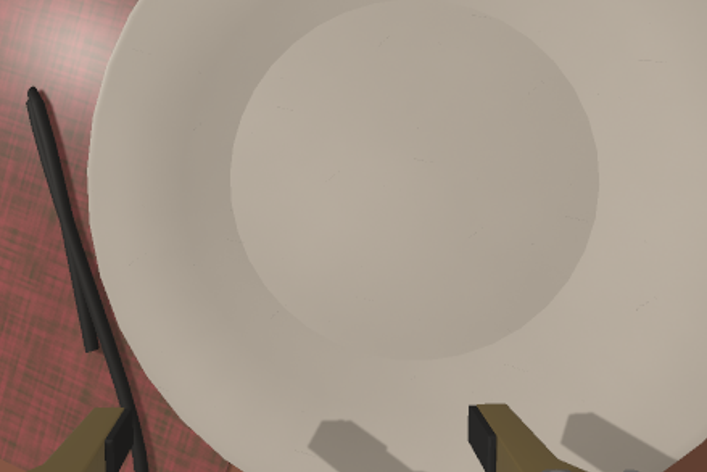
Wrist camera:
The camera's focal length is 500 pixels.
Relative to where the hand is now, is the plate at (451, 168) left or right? right
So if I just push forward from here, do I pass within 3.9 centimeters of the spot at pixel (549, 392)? no
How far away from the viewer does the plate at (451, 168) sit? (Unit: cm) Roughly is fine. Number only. 18
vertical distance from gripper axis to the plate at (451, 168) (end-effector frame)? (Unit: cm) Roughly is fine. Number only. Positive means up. 6
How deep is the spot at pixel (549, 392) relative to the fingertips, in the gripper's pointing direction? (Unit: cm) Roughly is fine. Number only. 3
